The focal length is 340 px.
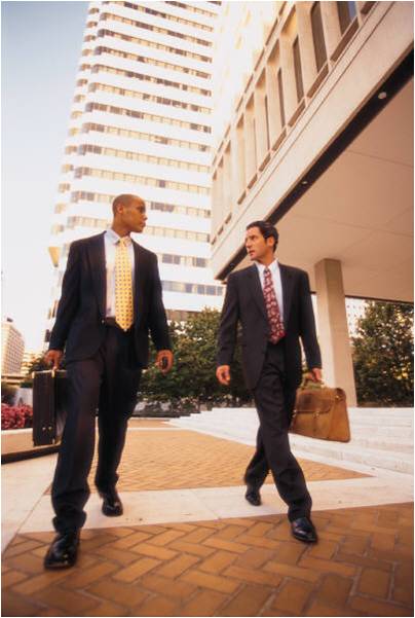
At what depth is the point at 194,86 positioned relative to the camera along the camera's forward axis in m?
51.9

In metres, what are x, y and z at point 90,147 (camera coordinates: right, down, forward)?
(-14.71, -20.35, 43.50)

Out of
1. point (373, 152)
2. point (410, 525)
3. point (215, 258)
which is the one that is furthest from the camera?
point (215, 258)

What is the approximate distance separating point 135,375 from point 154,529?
0.94 meters

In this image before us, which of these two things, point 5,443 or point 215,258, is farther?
point 215,258

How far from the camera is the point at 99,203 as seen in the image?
136ft

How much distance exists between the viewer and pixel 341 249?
10.5 meters

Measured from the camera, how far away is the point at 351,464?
4.80m

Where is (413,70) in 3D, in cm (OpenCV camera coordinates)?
(310, -358, 518)

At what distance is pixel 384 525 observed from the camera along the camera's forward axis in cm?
236

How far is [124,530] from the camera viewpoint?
6.86ft

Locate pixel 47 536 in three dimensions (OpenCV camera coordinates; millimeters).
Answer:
(-902, 1282, 1946)

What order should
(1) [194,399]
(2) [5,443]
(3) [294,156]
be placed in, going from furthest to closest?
(1) [194,399], (3) [294,156], (2) [5,443]

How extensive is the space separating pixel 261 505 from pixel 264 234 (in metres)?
2.14

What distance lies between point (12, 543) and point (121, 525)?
60 centimetres

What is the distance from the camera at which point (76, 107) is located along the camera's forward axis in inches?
1940

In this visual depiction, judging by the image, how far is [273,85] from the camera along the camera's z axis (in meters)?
10.3

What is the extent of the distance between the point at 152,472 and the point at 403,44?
6673mm

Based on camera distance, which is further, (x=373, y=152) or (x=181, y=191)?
(x=181, y=191)

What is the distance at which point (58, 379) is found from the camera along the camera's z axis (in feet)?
6.82

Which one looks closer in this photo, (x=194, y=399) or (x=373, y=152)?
(x=373, y=152)

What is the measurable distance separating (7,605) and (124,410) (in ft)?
3.58

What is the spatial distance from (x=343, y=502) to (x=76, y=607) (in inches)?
91.7
